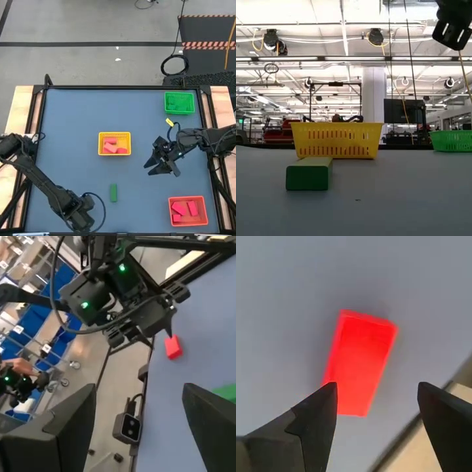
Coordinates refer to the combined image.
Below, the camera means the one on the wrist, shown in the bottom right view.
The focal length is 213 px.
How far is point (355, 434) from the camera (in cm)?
15.8
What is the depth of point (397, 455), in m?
0.178
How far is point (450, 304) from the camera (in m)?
0.129
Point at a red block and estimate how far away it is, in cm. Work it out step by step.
Location: (360, 360)
Edge pixels: (327, 358), (382, 372)
Span in the image = √((382 − 327)² + (372 − 358)²) = 57 px
Actual span ≈ 3.1 cm
Depth = focal length × actual span / span in the image = 213 × 3.1 / 57 = 11.6 cm
